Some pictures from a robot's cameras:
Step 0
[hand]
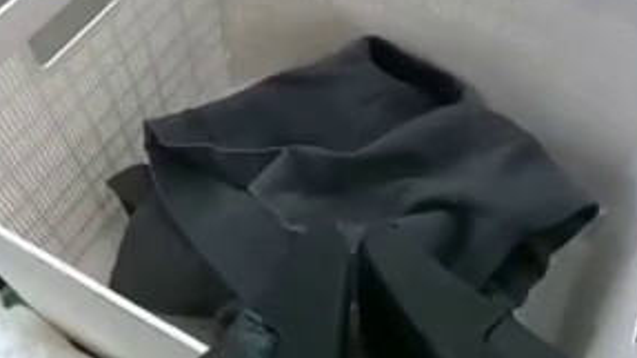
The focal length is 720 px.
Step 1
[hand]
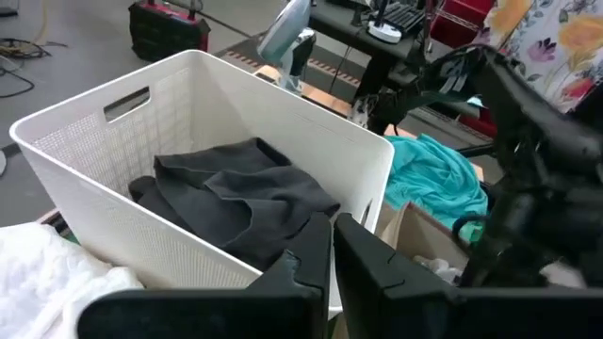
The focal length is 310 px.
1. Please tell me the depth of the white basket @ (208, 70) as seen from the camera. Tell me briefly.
Its depth is about 50.9cm.
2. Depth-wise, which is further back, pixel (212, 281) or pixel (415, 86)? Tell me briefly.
My answer is pixel (415, 86).
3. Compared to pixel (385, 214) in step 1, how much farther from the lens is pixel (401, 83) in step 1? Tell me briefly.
Estimated 55.3cm.
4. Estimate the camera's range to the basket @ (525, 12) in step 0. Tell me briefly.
Roughly 44.4cm.
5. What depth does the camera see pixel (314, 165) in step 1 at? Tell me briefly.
Approximately 53.3cm.
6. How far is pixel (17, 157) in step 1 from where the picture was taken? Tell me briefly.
About 143.9cm from the camera.
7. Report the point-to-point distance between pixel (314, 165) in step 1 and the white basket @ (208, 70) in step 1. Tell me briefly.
~23.9cm
